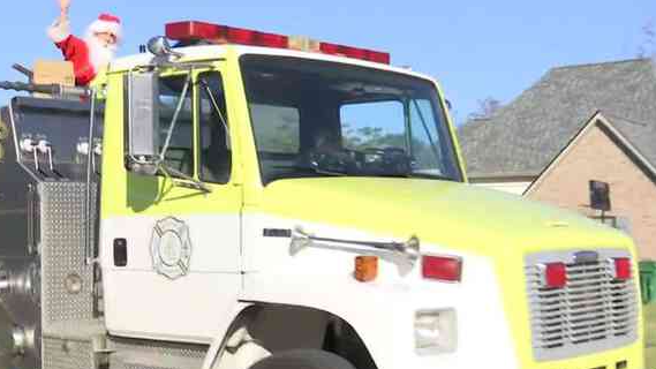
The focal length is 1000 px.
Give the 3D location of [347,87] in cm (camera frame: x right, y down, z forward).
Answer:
(11, -55, 571)

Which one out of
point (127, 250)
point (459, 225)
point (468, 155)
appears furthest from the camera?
point (468, 155)

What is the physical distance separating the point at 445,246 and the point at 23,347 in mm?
3027

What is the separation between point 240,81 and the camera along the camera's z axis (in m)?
5.11

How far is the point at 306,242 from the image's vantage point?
4.73 m

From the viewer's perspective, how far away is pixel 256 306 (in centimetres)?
497

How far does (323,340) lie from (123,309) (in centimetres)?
123

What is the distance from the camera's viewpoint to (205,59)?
17.1 ft

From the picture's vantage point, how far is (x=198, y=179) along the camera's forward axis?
518 cm

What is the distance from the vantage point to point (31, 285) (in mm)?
6108

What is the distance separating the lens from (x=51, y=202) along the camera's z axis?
20.0ft

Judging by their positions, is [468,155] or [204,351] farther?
[468,155]

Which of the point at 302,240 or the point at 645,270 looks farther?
the point at 645,270

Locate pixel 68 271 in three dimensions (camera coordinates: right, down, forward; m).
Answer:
(-1.60, 0.54, 6.13)

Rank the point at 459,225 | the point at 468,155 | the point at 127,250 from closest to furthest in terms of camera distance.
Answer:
the point at 459,225, the point at 127,250, the point at 468,155

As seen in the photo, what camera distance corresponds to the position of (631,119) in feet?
99.6

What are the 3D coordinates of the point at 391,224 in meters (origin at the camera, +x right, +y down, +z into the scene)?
(0.29, 0.18, 4.58)

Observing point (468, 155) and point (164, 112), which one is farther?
point (468, 155)

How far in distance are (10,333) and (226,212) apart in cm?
203

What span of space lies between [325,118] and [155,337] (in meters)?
1.51

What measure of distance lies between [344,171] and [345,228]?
0.68 m

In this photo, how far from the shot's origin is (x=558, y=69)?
31.2 m

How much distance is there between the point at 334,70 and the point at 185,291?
1.50 meters
